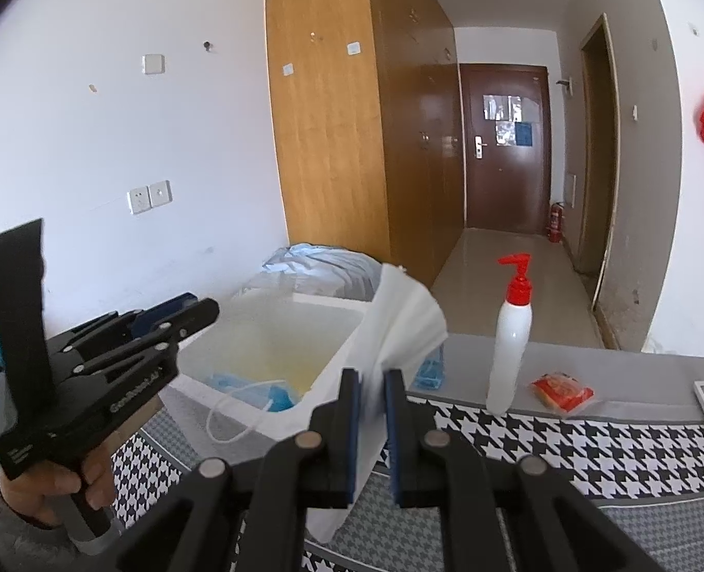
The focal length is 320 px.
How much farther into the scene does the pump bottle at pixel x=511, y=353 lie than the white mask at pixel x=396, y=330, in meters? No need to be exact.
0.2 metres

ok so pixel x=118, y=249 and pixel x=210, y=208, which one is further away from the camera in this shot
pixel x=210, y=208

in the picture how much farther away pixel x=591, y=276 is than pixel x=396, y=260
Answer in meters. No need to be exact.
0.6 metres

How far off is the blue masks at pixel x=262, y=392 from whoever took this picture, in meters? No need to be exact.
0.2 metres

From pixel x=390, y=86, how far is the blue masks at pixel x=262, y=392, in meters? No need to be exact.
1.5 metres

Distance between the white mask at pixel x=396, y=330 and pixel x=118, y=249 please
Answer in meters. No need to be exact.
1.1 metres

How distant is pixel x=496, y=97 from the pump bottle at pixel x=511, y=353, in meters? No need to be exact.
3.7 metres

